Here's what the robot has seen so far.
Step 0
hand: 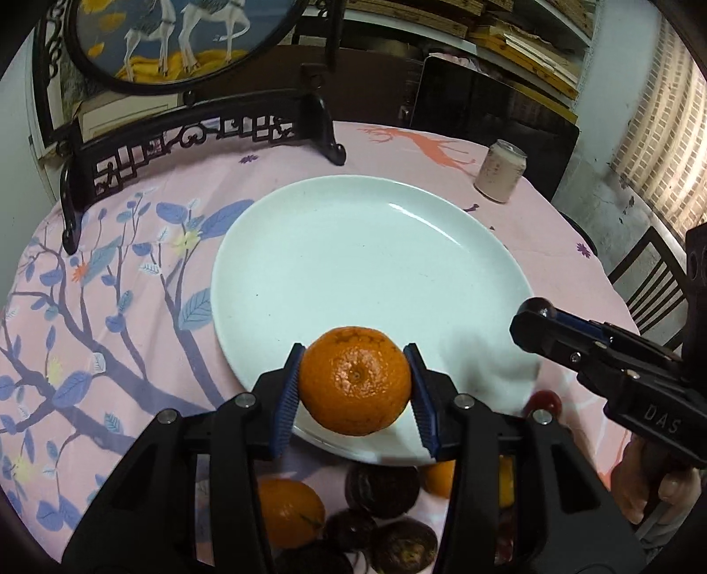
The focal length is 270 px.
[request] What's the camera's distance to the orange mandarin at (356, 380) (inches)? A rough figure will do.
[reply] It's roughly 4 in from the lens.
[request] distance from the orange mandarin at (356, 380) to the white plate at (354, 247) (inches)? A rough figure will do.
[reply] The distance is about 6 in.
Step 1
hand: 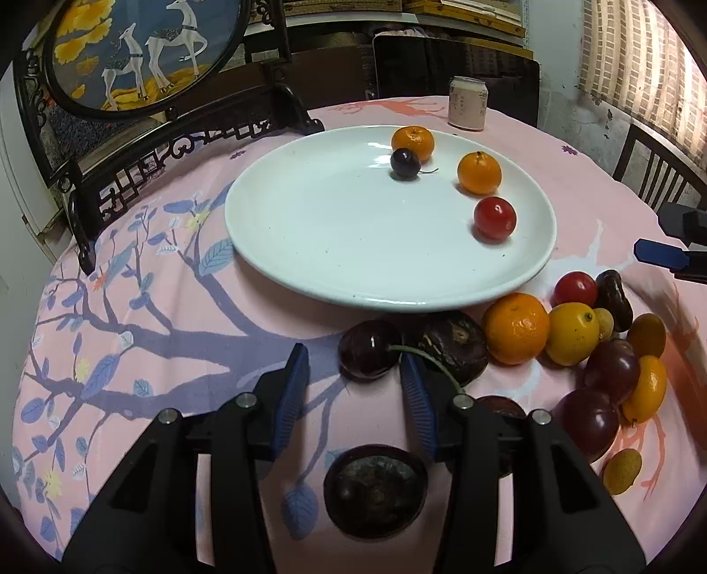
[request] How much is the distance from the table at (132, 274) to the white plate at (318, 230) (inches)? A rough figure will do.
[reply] That's roughly 7 in.
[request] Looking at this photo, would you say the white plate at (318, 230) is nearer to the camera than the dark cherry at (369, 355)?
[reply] nope
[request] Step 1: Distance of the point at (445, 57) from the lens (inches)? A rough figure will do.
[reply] I'd say 61 in.
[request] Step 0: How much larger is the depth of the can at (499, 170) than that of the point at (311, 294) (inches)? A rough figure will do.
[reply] Estimated 6 in.
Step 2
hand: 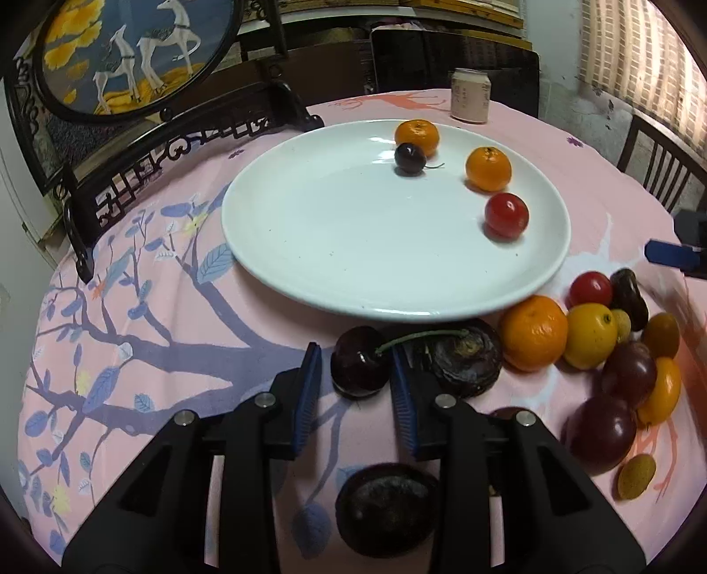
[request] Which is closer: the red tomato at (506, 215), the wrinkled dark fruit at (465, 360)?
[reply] The wrinkled dark fruit is closer.
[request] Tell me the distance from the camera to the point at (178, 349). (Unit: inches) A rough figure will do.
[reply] 5 in, roughly.
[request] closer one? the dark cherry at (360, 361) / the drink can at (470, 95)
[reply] The dark cherry, by the look of it.
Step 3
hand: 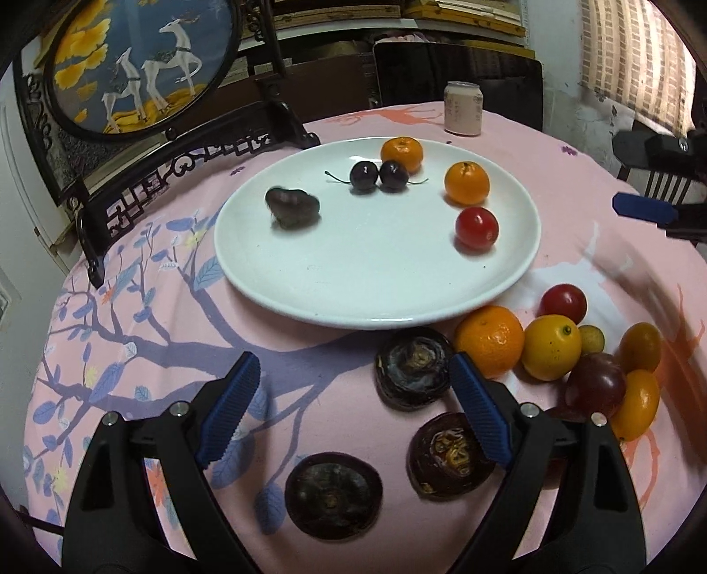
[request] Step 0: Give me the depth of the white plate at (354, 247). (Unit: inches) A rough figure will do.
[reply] Depth: 9 in.
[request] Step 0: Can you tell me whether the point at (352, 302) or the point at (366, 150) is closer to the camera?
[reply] The point at (352, 302) is in front.
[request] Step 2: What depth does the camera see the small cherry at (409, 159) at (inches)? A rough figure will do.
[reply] Somewhere near 8 in.
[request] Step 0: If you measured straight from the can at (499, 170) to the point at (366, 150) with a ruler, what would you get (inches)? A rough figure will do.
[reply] 8 in or so.
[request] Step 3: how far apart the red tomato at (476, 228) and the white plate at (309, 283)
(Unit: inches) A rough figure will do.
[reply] Around 5 in, point to point.
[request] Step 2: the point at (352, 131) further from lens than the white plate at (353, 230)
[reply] yep
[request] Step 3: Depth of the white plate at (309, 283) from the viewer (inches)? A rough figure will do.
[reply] The depth is 7 in.
